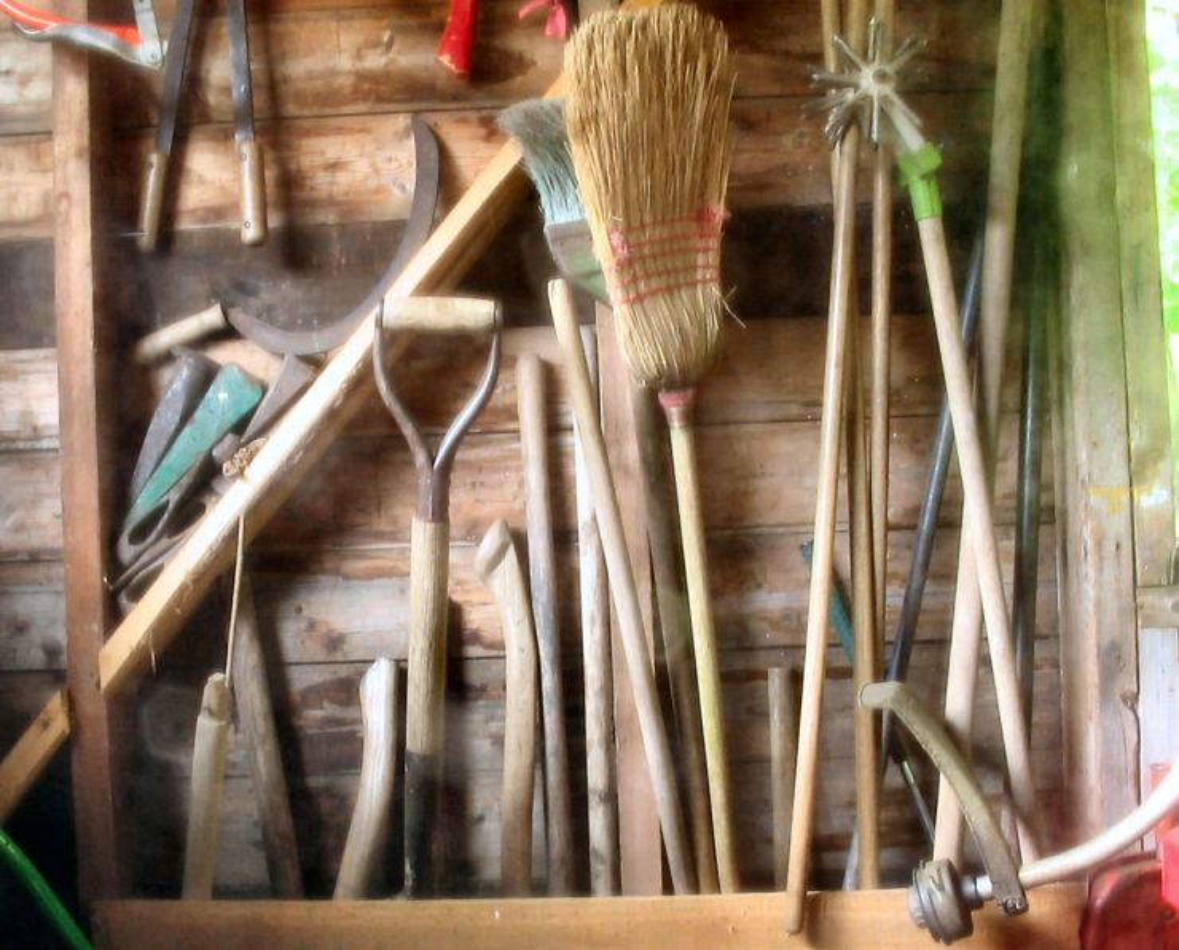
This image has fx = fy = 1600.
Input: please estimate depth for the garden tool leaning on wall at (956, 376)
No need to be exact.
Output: 1.9 m
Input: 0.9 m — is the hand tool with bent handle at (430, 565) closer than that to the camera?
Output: Nope
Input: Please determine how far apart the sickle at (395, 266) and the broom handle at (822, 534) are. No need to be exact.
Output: 0.6 m
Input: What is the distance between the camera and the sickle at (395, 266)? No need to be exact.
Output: 2.1 m
